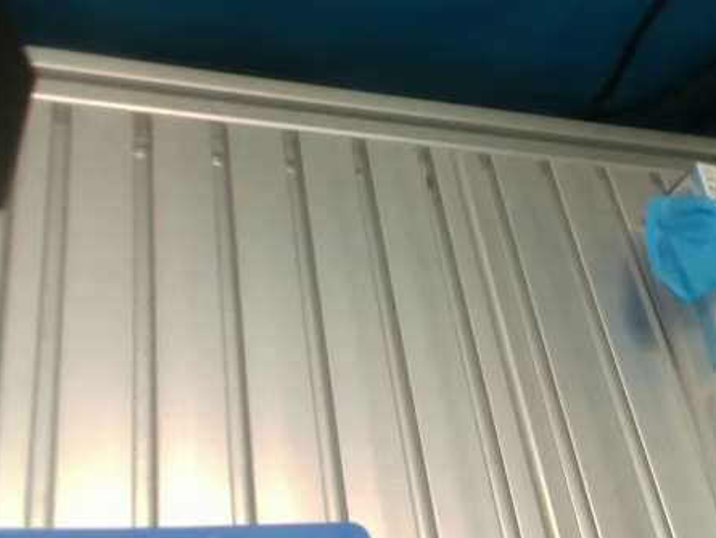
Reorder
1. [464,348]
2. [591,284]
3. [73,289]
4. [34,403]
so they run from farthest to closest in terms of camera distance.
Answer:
[591,284] → [464,348] → [73,289] → [34,403]

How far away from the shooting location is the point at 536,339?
0.504 meters

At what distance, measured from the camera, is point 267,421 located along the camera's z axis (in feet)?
1.420

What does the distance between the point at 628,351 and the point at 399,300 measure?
4.98 inches

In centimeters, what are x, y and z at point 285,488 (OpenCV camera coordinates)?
(-3.0, 9.2, 41.8)

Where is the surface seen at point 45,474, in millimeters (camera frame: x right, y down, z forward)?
(-121, 79, 391)

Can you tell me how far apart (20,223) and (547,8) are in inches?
13.22

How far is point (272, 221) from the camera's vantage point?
1.626ft

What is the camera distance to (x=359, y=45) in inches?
23.53

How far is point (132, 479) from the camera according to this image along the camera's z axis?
0.400 metres

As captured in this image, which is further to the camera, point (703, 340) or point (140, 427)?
point (703, 340)

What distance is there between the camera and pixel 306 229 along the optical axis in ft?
1.638

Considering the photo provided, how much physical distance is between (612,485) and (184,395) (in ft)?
0.668

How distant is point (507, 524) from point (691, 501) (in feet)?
0.323

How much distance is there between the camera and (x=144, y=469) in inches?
15.90

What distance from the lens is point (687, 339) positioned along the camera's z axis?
513mm

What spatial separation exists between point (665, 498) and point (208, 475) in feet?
0.711

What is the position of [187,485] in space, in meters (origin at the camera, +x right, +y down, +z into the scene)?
(-0.069, 0.087, 0.406)

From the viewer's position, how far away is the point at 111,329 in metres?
0.434

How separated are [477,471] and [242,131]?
21.5cm

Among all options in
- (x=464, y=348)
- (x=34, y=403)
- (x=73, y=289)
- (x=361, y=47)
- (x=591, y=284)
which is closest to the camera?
(x=34, y=403)

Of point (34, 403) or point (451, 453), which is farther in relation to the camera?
point (451, 453)
